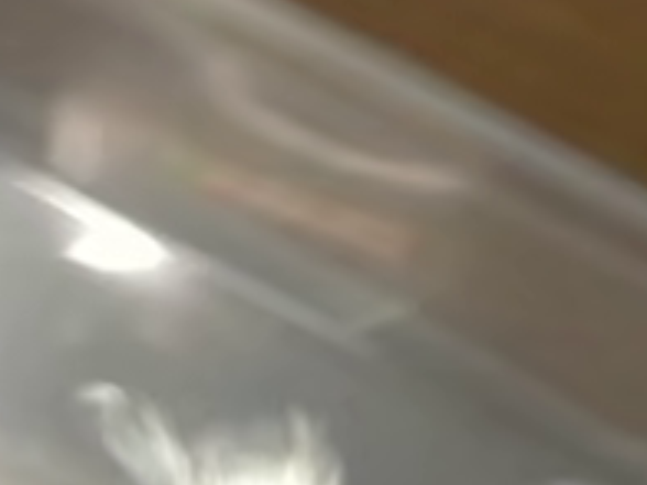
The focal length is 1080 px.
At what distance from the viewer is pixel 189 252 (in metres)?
0.308

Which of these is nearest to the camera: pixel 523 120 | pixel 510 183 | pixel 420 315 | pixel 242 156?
pixel 510 183

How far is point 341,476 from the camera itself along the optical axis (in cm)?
28.1

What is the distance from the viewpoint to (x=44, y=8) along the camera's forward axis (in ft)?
0.846

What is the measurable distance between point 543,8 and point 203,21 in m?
0.176

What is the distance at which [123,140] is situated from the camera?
295 mm

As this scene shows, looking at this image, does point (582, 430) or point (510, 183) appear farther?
point (582, 430)

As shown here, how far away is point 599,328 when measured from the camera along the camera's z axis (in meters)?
0.241

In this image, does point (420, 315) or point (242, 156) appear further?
point (420, 315)

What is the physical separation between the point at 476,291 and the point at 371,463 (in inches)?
2.27

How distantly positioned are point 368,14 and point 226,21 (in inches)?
5.65

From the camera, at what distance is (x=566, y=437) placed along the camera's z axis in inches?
11.26

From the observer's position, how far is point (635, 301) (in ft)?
0.738

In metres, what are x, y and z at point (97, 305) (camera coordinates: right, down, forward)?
(-0.061, 0.018, 0.300)

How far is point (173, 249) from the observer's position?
309 mm

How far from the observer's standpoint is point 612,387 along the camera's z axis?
0.860 ft

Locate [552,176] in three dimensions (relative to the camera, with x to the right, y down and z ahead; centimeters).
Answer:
(4.6, -1.3, 21.2)

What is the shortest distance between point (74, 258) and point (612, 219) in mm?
158

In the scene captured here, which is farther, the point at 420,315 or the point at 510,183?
the point at 420,315

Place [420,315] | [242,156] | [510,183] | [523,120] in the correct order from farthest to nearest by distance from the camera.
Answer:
[523,120]
[420,315]
[242,156]
[510,183]

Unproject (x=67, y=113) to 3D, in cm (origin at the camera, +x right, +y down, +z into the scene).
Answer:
(-6.8, -3.4, 30.2)

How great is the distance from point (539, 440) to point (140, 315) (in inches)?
4.53

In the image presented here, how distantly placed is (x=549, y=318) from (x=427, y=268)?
33 millimetres
